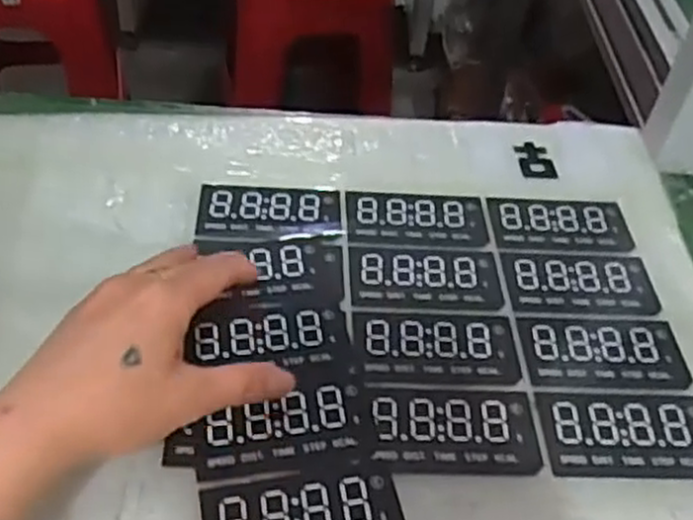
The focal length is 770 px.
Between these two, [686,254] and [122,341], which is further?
[686,254]

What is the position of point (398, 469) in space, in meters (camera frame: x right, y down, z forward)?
(0.026, 0.102, 0.376)

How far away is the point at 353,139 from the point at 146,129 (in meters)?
0.147

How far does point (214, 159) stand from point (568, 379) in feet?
0.886

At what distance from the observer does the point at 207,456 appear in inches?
14.53

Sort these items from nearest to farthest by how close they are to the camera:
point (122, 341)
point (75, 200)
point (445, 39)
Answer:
point (122, 341) < point (75, 200) < point (445, 39)

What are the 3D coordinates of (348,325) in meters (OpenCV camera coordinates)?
(0.001, 0.037, 0.435)

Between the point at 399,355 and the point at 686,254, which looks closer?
the point at 399,355

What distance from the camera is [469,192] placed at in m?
0.531

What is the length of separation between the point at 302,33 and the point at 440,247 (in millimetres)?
1046

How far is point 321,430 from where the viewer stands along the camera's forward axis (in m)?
0.385

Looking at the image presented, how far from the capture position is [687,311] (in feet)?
1.530

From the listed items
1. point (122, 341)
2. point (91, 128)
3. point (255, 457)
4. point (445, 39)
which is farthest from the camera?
point (445, 39)

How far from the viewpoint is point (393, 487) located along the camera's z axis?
1.206 feet

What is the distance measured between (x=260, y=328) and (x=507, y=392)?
0.139 meters

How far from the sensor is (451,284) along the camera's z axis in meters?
0.465

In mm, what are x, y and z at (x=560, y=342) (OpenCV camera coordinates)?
(122, 47, 441)

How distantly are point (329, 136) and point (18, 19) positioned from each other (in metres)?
1.068

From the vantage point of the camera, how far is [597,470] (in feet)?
1.267

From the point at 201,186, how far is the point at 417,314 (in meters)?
0.170

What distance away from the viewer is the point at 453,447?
387 mm

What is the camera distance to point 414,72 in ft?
6.748

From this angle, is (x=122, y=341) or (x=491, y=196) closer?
(x=122, y=341)
